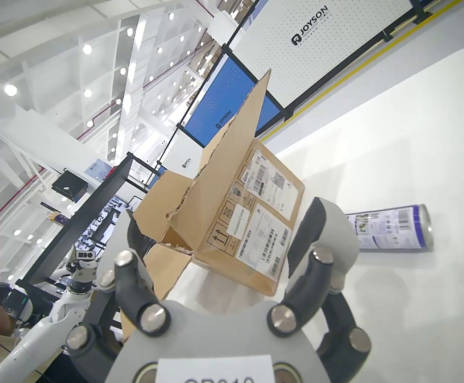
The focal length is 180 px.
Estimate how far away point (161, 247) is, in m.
0.386
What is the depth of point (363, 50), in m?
1.584
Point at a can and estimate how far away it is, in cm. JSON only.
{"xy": [389, 226], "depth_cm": 17.3}
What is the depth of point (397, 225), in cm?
16.6
